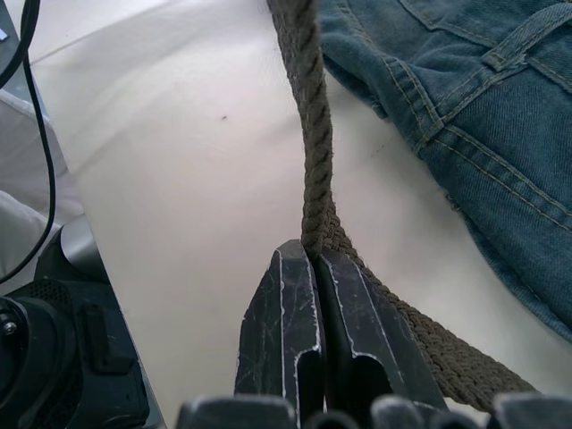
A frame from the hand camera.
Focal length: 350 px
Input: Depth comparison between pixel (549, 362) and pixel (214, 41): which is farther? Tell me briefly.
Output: Of the two, pixel (549, 362) and pixel (214, 41), the farther is pixel (214, 41).
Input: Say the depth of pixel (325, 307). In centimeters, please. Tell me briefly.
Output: Pixel (325, 307) appears at a camera distance of 6.9 cm.
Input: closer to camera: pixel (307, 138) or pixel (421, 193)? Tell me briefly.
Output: Comparing pixel (307, 138) and pixel (421, 193), the smaller distance from the camera belongs to pixel (307, 138).
